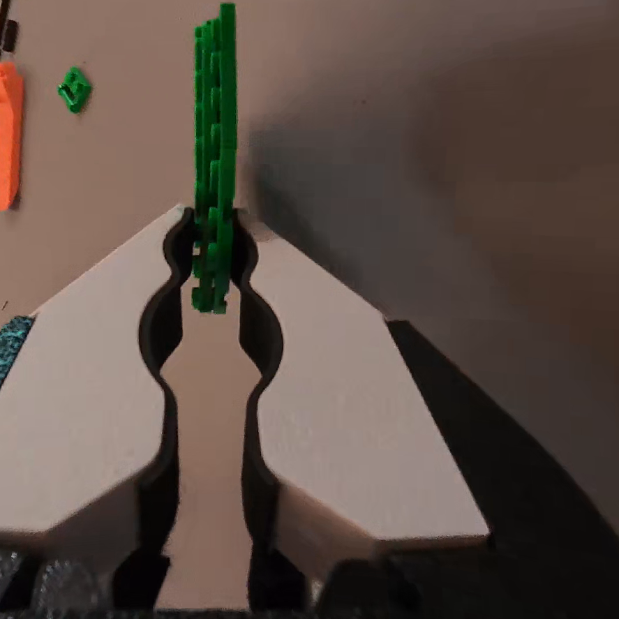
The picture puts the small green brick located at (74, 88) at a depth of 0.22 meters.
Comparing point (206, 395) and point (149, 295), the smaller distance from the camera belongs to point (149, 295).
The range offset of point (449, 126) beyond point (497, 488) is 0.07 meters.
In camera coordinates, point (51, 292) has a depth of 0.24 meters.
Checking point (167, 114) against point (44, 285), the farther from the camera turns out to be point (44, 285).
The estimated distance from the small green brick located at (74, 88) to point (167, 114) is 0.06 meters.
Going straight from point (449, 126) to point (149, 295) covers 0.09 meters.
